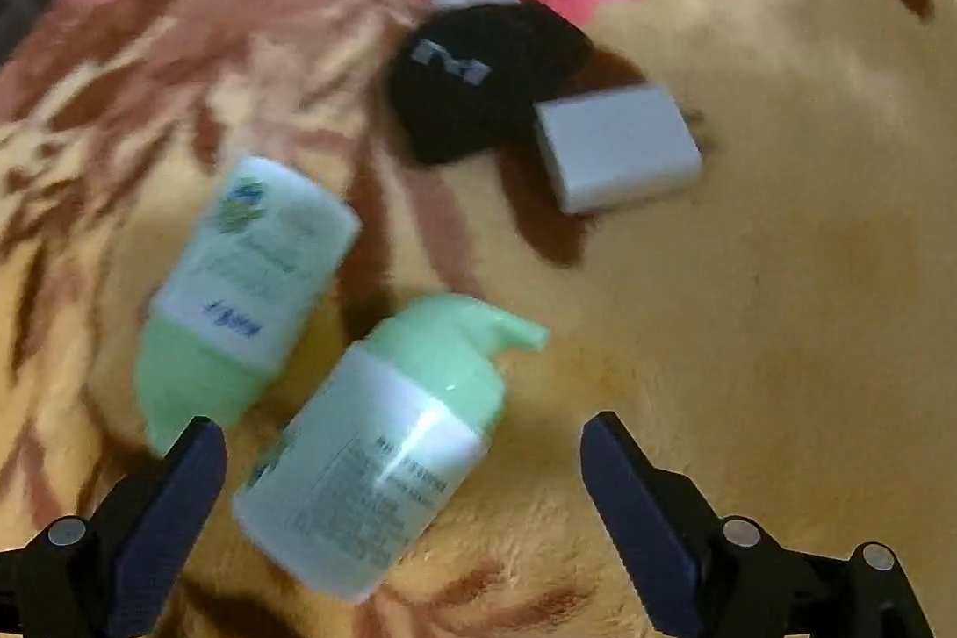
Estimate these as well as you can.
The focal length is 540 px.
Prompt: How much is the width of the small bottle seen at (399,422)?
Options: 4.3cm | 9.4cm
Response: 4.3cm

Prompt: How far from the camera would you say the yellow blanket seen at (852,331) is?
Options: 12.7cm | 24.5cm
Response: 12.7cm

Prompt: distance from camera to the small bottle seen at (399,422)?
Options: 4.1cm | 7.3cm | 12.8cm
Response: 12.8cm

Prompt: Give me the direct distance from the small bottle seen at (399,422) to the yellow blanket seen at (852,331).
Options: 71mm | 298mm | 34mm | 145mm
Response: 145mm

